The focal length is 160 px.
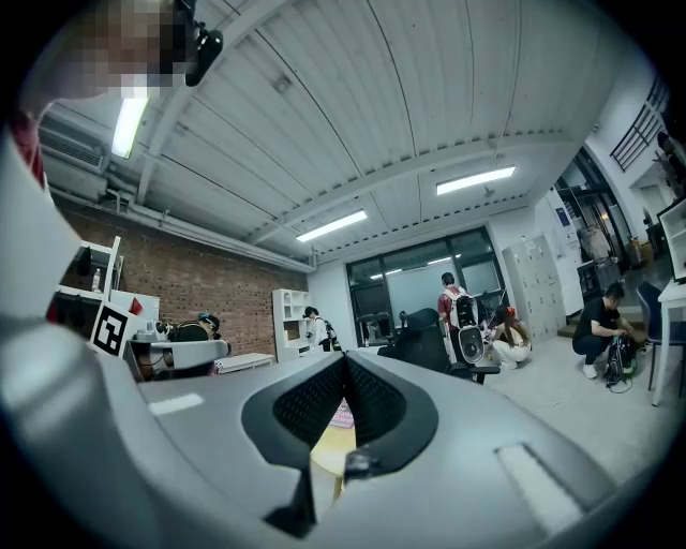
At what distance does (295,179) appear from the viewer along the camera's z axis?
1791 millimetres

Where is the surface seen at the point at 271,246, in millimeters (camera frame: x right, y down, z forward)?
(-1636, -546, 3317)

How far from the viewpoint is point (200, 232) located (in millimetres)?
1747

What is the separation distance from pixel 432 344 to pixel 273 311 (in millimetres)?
2911

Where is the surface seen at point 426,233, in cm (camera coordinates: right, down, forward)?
(169.7, -80.7, 319.2)

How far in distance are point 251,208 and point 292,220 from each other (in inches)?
25.30

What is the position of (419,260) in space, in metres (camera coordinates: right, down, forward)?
(1.706, -0.256, 3.567)

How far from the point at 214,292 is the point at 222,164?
184.2cm

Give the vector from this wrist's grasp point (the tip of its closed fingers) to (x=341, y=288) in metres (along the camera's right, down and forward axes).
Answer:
(-0.118, 0.386, 3.796)

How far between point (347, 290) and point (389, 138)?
3163mm

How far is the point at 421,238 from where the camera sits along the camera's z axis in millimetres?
3389

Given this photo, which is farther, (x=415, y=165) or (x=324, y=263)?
(x=324, y=263)

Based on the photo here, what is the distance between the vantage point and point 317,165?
1.655 m

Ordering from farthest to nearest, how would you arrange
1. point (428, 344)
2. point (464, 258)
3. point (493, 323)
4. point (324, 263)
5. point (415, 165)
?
point (324, 263) → point (464, 258) → point (493, 323) → point (415, 165) → point (428, 344)

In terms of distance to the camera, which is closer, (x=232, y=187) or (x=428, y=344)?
(x=428, y=344)

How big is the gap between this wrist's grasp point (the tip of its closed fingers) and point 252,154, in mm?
2010

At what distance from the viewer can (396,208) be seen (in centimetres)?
268.4

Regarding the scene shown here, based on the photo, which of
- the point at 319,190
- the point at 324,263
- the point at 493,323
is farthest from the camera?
the point at 324,263

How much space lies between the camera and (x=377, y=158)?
5.387 feet

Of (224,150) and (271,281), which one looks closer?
(224,150)

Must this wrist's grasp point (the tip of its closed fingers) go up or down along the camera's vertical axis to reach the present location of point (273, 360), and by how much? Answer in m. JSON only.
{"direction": "down", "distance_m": 1.674}

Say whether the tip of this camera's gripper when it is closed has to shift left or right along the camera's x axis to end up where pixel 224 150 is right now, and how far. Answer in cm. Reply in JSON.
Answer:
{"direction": "left", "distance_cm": 122.3}

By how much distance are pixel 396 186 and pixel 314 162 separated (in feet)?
3.929

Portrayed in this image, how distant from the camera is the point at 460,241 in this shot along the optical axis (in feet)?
10.533

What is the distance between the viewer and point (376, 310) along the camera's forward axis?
12.262ft

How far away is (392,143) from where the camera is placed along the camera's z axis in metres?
1.447

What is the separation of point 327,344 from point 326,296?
51.63 inches
